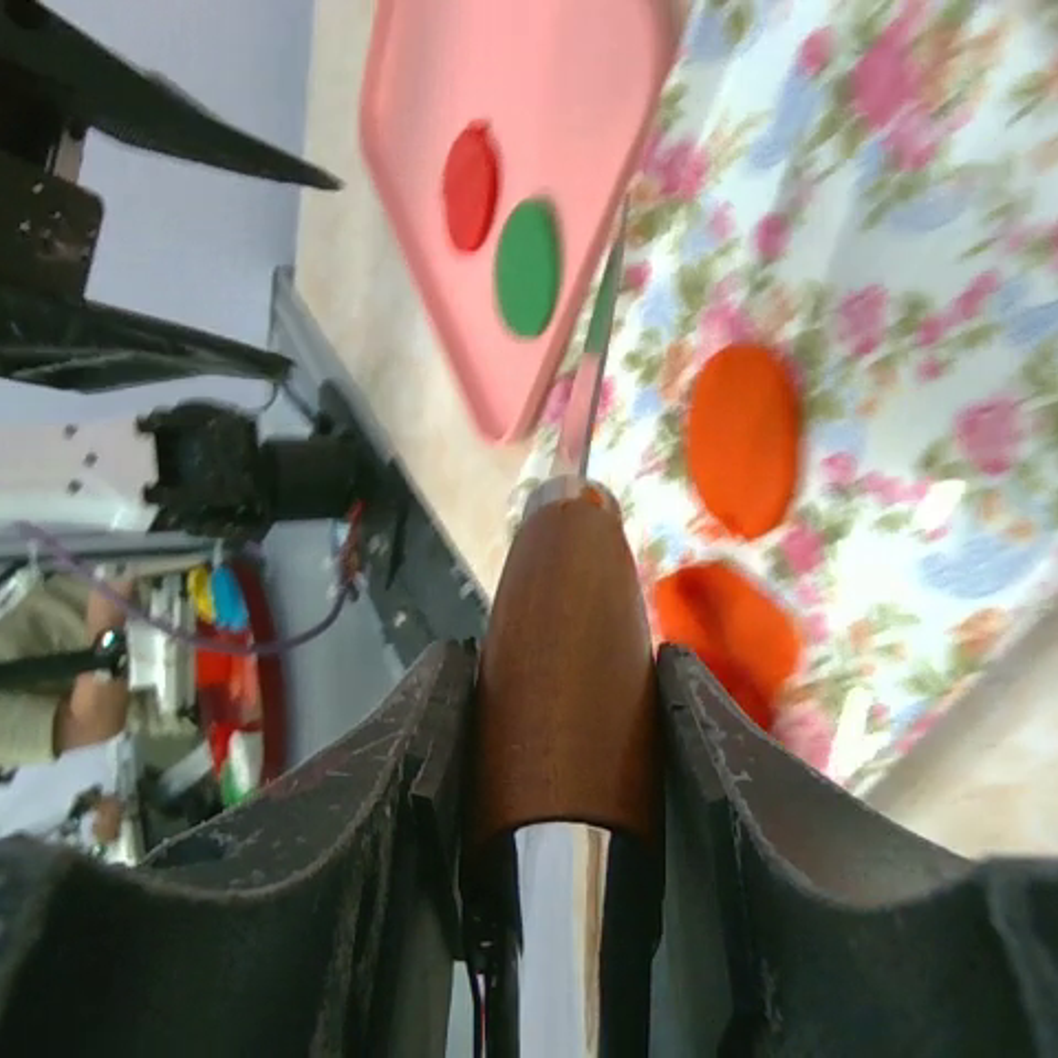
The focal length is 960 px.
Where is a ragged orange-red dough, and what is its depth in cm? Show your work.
Position in the image: (743, 395)
Opposite edges: (743, 344), (743, 538)
Apparent span = 538 − 344 = 194 px
Physical span ≈ 6.4 cm
Depth = focal length × physical span ÷ apparent span = 960 × 6.4 ÷ 194 = 31.7 cm
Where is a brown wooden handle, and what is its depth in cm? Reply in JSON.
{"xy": [567, 726], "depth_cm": 11.7}
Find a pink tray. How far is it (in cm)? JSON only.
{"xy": [547, 67], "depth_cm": 42.4}
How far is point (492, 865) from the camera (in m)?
0.108
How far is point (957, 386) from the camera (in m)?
0.247
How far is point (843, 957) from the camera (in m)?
0.046
